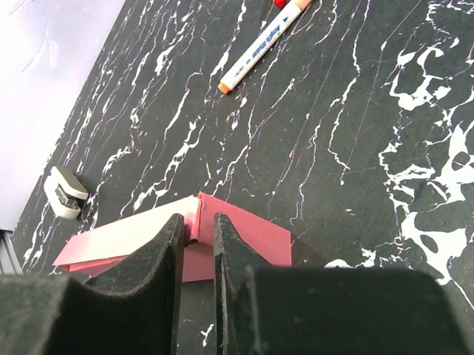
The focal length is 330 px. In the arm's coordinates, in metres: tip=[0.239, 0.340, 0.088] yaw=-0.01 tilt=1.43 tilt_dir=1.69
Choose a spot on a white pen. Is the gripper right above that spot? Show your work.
White pen: pixel (265, 37)
Going straight down, the gripper lands at: (199, 221)
Error right in the image ~ 0.011 m
Error up in the image ~ 0.183 m
Image right, in the arm's axes = (cos(yaw), sin(yaw)) = (cos(-0.01), sin(-0.01)) = (1.000, -0.010)
Image up, in the arm's axes = (-sin(yaw), cos(yaw)) = (0.010, 1.000)
Move = error right * image right + error up * image up = 0.011 * (1.000, -0.010) + 0.183 * (0.010, 1.000) = (0.013, 0.183) m
New position = tip + move = (0.239, 0.340) + (0.013, 0.183) = (0.252, 0.523) m
Distance to move = sqrt(0.013**2 + 0.183**2) = 0.183 m
Lined up (within 0.02 m)? 0.183 >= 0.02, so no
